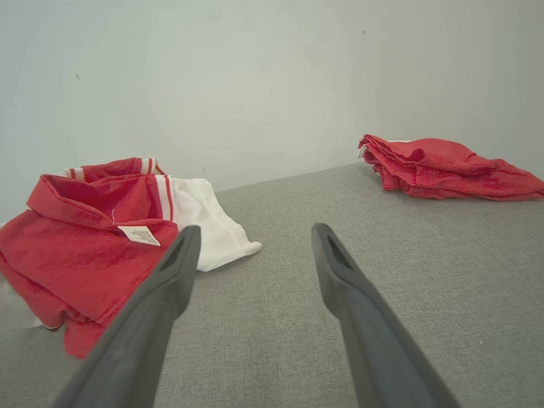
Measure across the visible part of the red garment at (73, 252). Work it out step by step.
True span ≈ 17.0 cm
Edge pixels: (30, 308), (142, 165)
Apparent span = √((142 − 30)² + (308 − 165)²) = 182 px
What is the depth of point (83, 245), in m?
0.23
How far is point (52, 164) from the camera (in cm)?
61.2
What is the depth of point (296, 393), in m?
0.18
